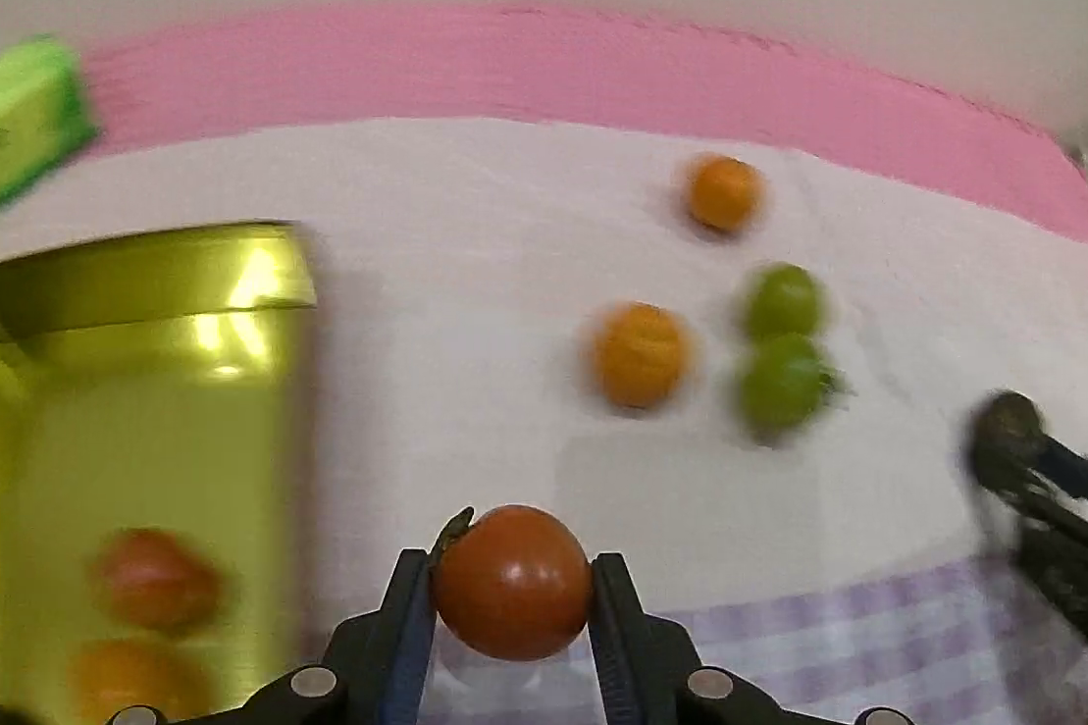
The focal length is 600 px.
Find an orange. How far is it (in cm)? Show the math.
Pixel: (639, 345)
Opposite edges: (640, 303), (640, 407)
Apparent span = 407 - 303 = 104 px
Actual span ≈ 3.5 cm
Depth = focal length × actual span / apparent span = 600 × 3.5 / 104 = 20.2 cm
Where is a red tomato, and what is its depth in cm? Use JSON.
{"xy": [513, 585], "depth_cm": 10.5}
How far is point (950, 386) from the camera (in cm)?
23.2
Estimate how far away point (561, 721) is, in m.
0.16
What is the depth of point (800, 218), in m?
0.27
